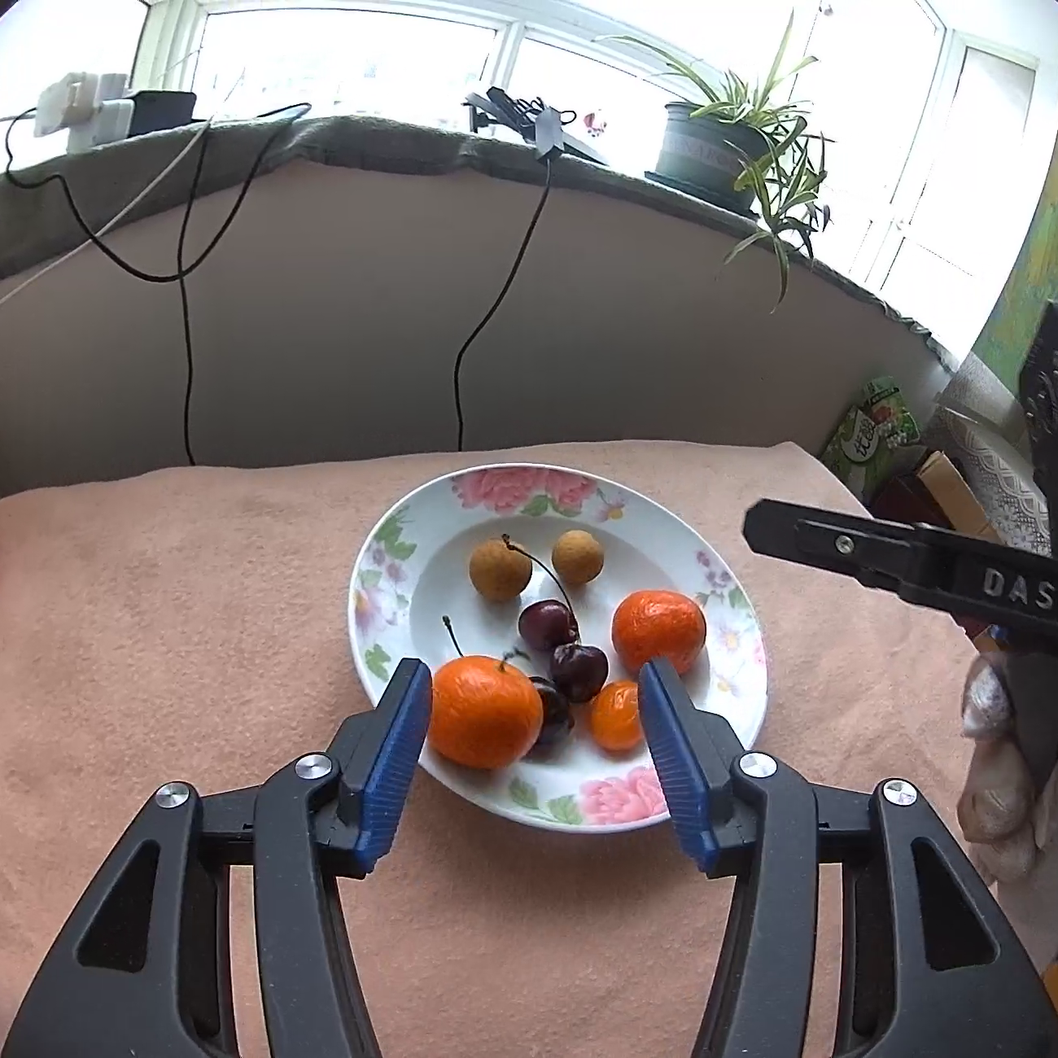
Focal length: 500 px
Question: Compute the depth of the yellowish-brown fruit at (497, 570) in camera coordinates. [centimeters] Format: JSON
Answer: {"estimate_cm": 21.2}

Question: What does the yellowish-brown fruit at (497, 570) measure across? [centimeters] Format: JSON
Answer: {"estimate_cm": 2.7}

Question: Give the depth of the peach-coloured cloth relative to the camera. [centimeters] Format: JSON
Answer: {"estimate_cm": 16.1}

